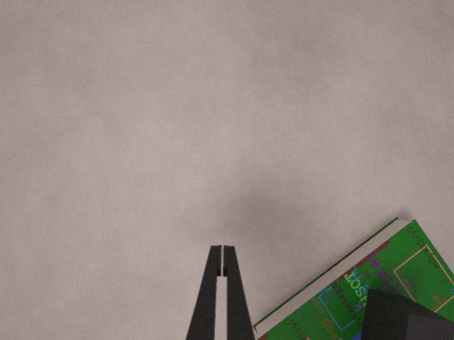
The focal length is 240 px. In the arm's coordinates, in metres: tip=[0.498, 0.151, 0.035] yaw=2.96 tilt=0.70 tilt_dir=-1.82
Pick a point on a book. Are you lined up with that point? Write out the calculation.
Book: pixel (350, 279)
Going straight down, the gripper lands at: (218, 229)
Error right in the image ≈ 0.112 m
Error up in the image ≈ -0.037 m
Image right, in the arm's axes = (cos(yaw), sin(yaw)) = (cos(2.96), sin(2.96)) = (-0.984, 0.181)
Image up, in the arm's axes = (-sin(yaw), cos(yaw)) = (-0.181, -0.984)
Move = error right * image right + error up * image up = 0.112 * (-0.984, 0.181) + (-0.037) * (-0.181, -0.984) = (-0.104, 0.057) m
Goal = tip + move = (0.498, 0.151) + (-0.104, 0.057) = (0.394, 0.208) m
Length of the move = sqrt((-0.104)^2 + 0.057^2) = 0.119 m
Lined up (within 0.02 m)? 0.119 >= 0.02, so no
